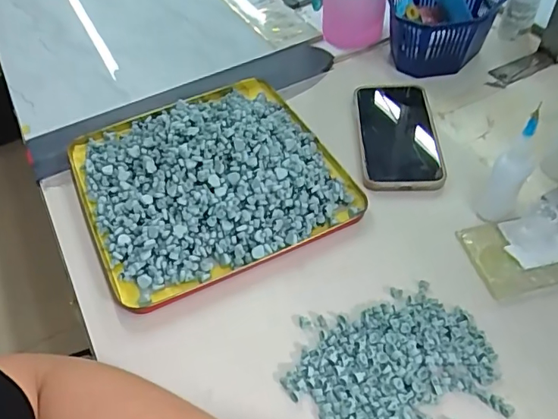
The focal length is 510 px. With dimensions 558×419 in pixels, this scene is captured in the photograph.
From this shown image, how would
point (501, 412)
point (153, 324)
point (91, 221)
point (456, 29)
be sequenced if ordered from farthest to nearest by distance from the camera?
point (456, 29) → point (91, 221) → point (153, 324) → point (501, 412)

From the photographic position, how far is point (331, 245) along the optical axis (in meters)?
0.456

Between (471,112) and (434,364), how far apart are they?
1.074 feet

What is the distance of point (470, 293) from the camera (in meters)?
0.416

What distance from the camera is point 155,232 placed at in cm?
44.3

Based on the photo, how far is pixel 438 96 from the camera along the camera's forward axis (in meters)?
0.602

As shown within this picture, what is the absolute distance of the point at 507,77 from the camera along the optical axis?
0.626 m

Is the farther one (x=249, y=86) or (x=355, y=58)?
(x=355, y=58)

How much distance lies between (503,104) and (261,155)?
303 millimetres

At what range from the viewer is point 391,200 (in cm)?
48.3

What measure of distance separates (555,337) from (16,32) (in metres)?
0.814

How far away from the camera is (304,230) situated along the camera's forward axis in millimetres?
455

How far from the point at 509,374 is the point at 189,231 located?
27.3 centimetres

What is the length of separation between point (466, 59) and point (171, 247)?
0.456 meters

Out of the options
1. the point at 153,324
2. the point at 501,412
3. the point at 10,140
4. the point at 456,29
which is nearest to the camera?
the point at 501,412

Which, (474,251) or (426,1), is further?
(426,1)

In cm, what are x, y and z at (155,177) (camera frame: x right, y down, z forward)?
(-11.9, -3.1, 48.1)

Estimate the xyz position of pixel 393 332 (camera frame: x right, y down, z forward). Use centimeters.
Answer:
(8.6, 9.3, 38.7)

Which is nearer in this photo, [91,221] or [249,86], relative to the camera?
[91,221]

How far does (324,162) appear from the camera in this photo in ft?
1.667

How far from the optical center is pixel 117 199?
0.482 m

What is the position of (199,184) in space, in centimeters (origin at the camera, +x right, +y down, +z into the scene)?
(-7.4, -2.3, 46.2)

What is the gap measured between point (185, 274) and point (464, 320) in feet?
0.743
